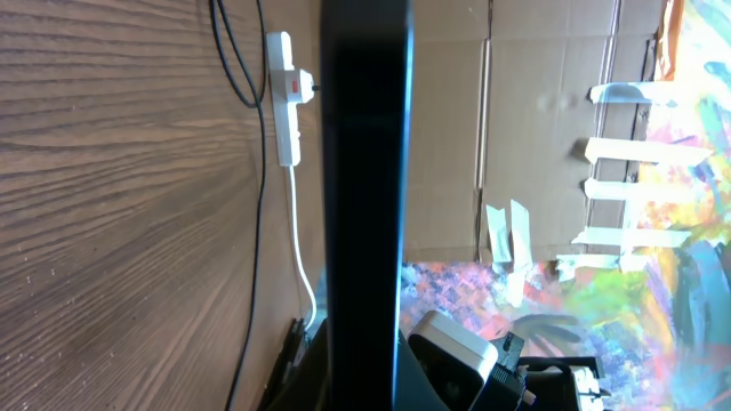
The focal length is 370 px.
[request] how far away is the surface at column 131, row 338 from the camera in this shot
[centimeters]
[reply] It's roughly 24.1 cm from the lens.
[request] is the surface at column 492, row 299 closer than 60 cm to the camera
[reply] No.
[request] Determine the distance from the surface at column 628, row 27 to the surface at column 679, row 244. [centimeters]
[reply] 63.1 cm or so.
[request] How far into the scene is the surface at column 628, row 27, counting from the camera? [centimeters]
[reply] It's about 88.8 cm away.
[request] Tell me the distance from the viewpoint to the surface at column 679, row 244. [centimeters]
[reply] 106.1 cm, roughly.
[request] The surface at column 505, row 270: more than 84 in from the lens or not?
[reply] No.
